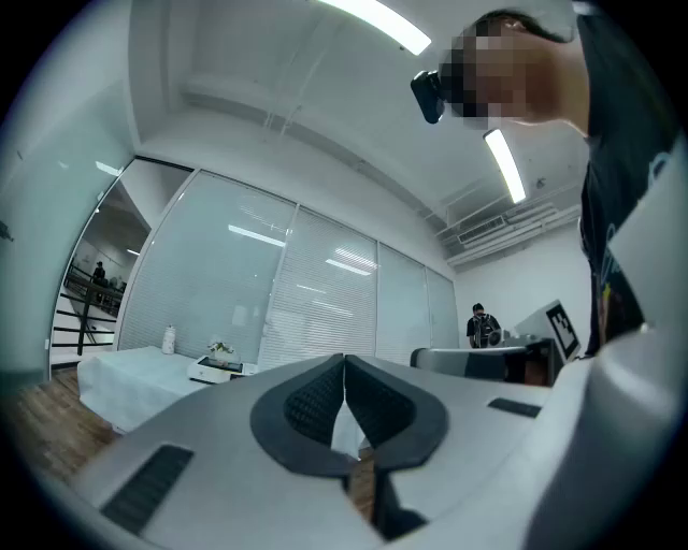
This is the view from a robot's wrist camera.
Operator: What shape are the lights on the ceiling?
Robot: They are long, narrow strips that look slightly curved through the wide lens.
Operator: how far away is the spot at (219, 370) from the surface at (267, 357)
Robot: 1.7 ft
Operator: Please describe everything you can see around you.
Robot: Dark gripper jaws meet in front of me, with a row of glass panels and blinds behind them and a table draped in pale cloth on the left, holding a flower arrangement. A person in dark clothing with a device on their head leans in at the upper right, and another person in dark clothes is farther back on the right. Bright strip lights hang from the white ceiling, and an opening on the far left shows railings beyond.
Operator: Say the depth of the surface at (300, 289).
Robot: 4.5 ft
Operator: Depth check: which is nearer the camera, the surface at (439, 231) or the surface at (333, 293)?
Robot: the surface at (333, 293)
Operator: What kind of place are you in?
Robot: An indoor office or lab-like room
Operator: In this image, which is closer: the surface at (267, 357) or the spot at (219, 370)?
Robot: the spot at (219, 370)
